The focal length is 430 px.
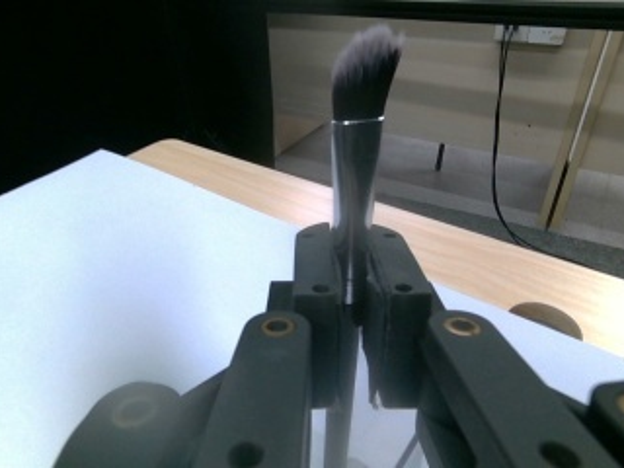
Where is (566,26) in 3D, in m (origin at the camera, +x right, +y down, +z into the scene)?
(0.463, -0.378, 0.765)

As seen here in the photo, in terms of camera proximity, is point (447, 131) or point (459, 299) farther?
point (447, 131)

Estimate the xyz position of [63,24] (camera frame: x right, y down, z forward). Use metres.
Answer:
(-0.586, -0.495, 0.986)

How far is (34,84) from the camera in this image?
974 mm

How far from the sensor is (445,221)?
1521mm

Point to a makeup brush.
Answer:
[355, 147]

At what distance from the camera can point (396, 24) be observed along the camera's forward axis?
1.300 metres

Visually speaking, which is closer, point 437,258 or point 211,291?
point 211,291

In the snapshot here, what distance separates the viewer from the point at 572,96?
1.149 metres

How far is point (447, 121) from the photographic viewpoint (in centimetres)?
137.5

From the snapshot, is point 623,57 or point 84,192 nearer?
point 84,192

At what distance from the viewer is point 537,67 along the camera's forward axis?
1.154m

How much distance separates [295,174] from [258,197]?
1386 millimetres

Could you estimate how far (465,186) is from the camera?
169.0cm

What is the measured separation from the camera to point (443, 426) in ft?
0.224

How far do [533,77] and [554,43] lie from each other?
9.6cm

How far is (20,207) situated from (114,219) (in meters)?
0.124

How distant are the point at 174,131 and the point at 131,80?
221 mm
